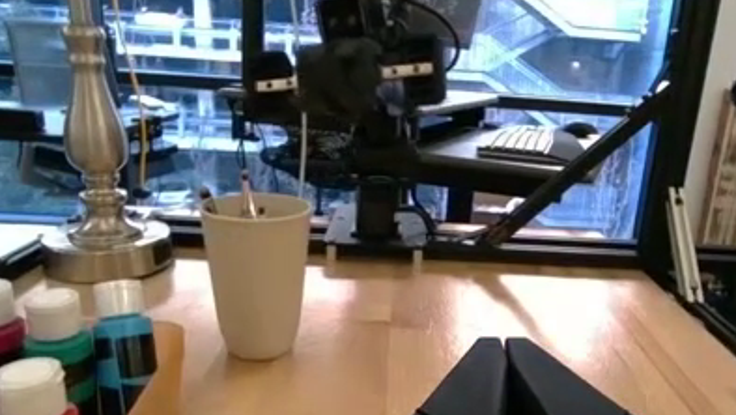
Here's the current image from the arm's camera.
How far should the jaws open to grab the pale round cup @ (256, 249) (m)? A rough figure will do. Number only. 0.07
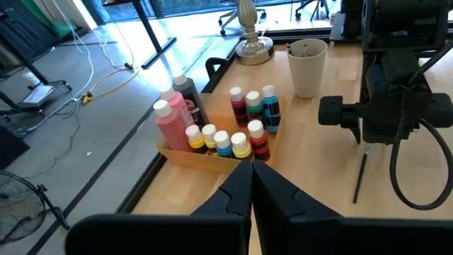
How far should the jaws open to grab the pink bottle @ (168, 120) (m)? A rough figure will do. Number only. 0.05
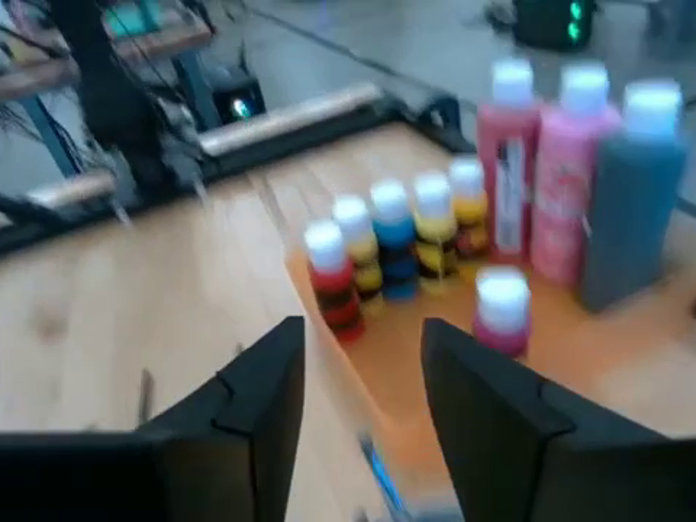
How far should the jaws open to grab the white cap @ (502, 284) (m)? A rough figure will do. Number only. 0.03
